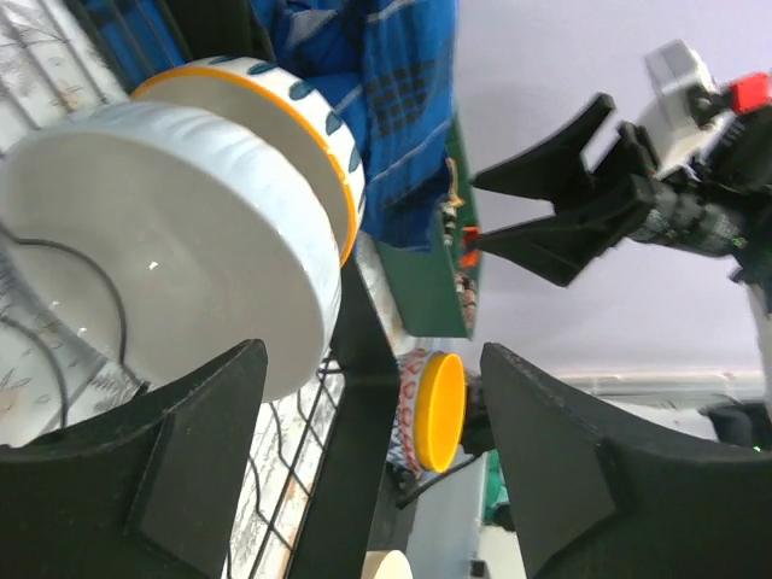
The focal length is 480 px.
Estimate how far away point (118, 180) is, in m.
0.130
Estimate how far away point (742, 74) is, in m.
0.547
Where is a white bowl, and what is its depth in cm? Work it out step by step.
Pixel: (210, 234)
Endpoints: (82, 118), (308, 378)
Apparent size = √((308 − 82)² + (378 − 118)²) = 344 px
Actual size ≈ 10.2 cm
Distance = focal length × actual size / apparent size = 480 × 10.2 / 344 = 14.2 cm
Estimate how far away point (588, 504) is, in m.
0.075
